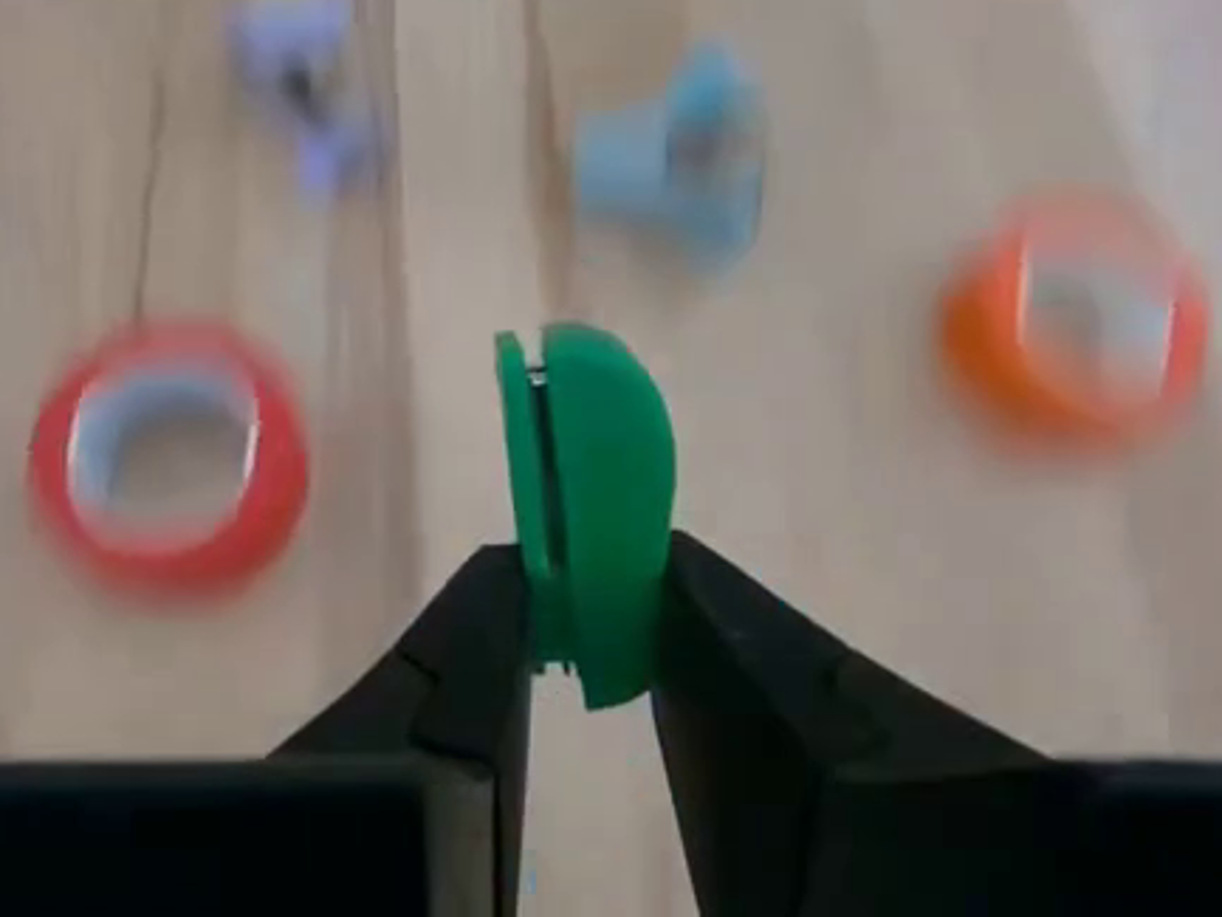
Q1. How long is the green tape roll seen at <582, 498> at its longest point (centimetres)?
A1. Around 4 centimetres

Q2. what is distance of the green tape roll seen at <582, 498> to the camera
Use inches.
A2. Around 4 inches

